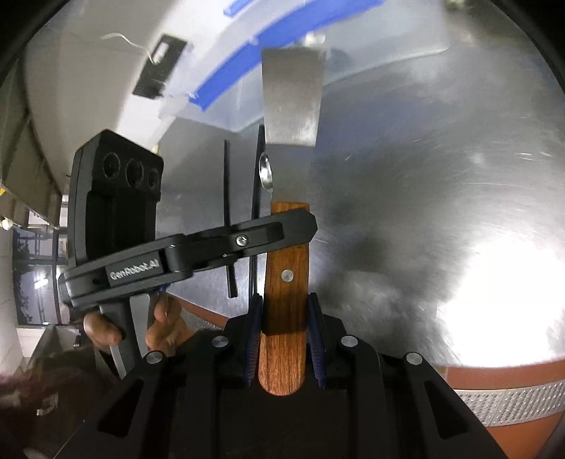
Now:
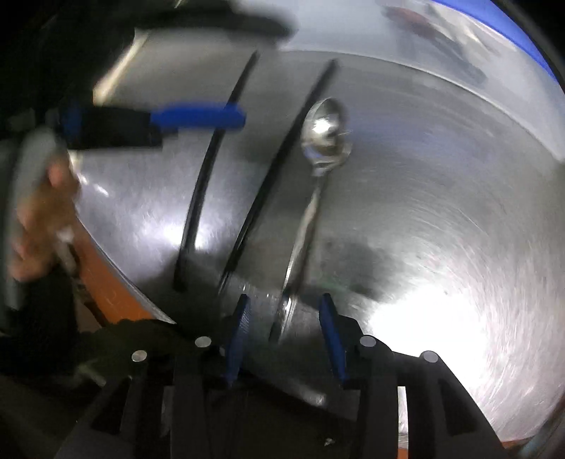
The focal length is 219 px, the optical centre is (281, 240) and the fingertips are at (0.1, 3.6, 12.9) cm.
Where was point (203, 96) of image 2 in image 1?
[211, 180]
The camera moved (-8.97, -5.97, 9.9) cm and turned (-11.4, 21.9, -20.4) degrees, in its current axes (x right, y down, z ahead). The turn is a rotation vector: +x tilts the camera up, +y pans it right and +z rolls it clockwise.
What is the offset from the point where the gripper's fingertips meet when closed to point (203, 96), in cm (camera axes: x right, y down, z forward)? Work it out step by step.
Same point in image 1: (211, 180)
Lens distortion: too large to triangulate
Depth by eye ≈ 20.5 cm
Right of the camera ≈ -9.2 cm
Down from the camera ≈ -17.0 cm
From the fingertips = (right, down, depth) - fingertips = (-9.2, -17.0, 20.5) - (0.1, 3.6, 12.9) = (-9.3, -20.6, 7.6) cm
Would closing now pinch that exact spot? no
